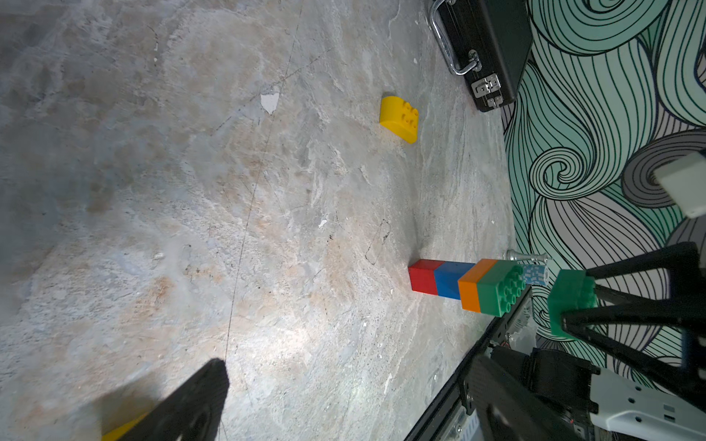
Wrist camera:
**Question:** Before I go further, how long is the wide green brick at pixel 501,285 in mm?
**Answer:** 65

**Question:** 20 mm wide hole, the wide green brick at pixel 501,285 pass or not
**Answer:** No.

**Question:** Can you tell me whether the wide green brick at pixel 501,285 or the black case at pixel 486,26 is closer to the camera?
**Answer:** wide green brick

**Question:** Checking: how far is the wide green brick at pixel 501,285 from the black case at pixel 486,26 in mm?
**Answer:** 377

